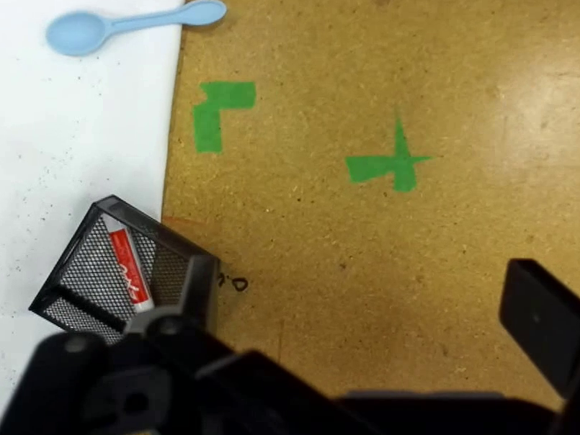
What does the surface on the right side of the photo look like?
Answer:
It is a speckled, tan-brown board that looks like wood, with some green tape stuck on it.
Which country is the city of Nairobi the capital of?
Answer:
Nairobi is the capital of Kenya.
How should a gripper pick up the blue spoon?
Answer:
Close the fingers gently across the narrow middle of its handle and lift it straight up.
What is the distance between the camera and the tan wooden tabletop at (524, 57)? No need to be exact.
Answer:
Around 46 cm
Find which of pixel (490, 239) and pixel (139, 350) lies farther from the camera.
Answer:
Pixel (490, 239)
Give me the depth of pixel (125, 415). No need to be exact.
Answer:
Around 11 cm
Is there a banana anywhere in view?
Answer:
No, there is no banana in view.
